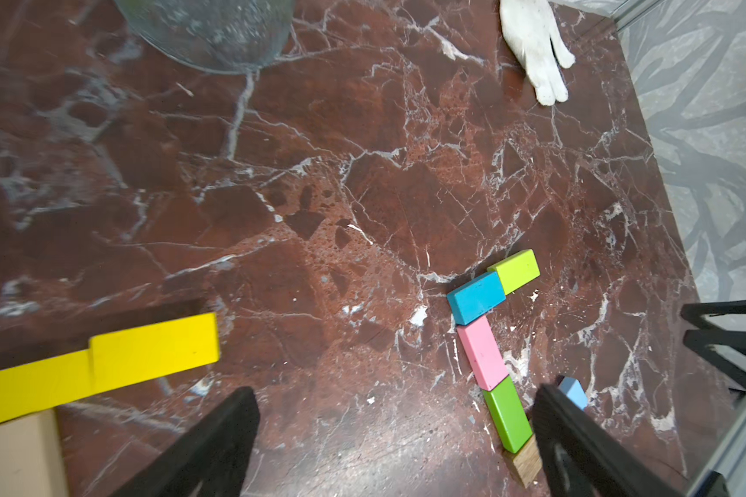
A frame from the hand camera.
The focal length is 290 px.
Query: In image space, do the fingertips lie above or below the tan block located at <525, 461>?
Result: above
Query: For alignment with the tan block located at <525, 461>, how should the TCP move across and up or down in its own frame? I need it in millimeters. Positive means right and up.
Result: (125, -221)
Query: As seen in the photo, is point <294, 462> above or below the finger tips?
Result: below
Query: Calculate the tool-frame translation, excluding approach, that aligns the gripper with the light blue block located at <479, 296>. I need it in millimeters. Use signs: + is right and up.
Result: (84, -93)
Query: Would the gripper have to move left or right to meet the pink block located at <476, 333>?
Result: right
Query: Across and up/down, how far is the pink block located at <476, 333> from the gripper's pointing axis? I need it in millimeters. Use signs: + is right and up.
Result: (78, -118)
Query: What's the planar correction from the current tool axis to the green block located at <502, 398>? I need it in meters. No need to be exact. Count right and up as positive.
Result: (0.10, -0.17)
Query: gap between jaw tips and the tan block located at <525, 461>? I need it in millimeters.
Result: 272
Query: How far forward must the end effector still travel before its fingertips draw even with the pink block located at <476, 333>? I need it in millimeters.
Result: 149
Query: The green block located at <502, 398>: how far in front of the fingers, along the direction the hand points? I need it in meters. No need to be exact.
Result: 0.12
